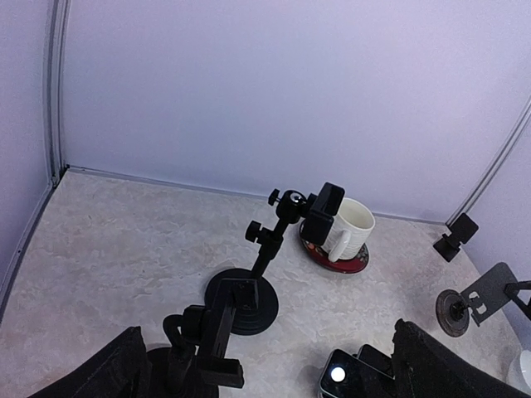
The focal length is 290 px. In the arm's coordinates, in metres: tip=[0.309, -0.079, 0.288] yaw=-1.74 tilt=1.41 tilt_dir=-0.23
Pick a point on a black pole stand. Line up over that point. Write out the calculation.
Black pole stand: pixel (207, 347)
Going straight down, the gripper lands: below the image
Gap right in the image ≈ -0.014 m
Gap up in the image ≈ 0.023 m
Image right, in the arm's axes = (cos(yaw), sin(yaw)) = (cos(-1.74), sin(-1.74)) = (-0.168, -0.986)
Image up, in the arm's axes = (-sin(yaw), cos(yaw)) = (0.986, -0.168)
Move = gap right × image right + gap up × image up = -0.014 × (-0.168, -0.986) + 0.023 × (0.986, -0.168) = (0.025, 0.010) m
Goal = tip + move = (0.309, -0.079) + (0.025, 0.010) = (0.334, -0.069) m
Length of the move = √(0.025² + 0.010²) = 0.027 m
Lined up already (within 0.02 m)? 0.027 ≥ 0.02, so no
